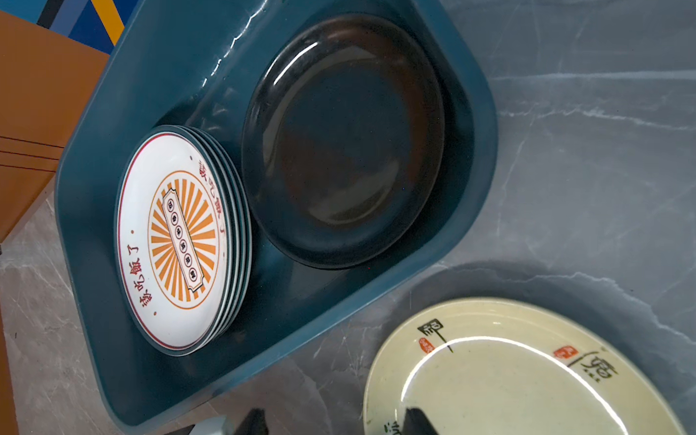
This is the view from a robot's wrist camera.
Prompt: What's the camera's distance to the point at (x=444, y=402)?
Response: 19.9 centimetres

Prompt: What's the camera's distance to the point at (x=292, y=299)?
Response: 24.9 centimetres

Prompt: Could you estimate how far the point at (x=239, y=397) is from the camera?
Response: 28.5 centimetres

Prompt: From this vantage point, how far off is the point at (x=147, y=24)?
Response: 24.2 centimetres

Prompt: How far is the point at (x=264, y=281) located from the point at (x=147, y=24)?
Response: 19.7 centimetres

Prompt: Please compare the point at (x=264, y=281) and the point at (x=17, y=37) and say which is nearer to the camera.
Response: the point at (x=264, y=281)

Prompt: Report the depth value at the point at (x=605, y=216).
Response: 16.4 centimetres

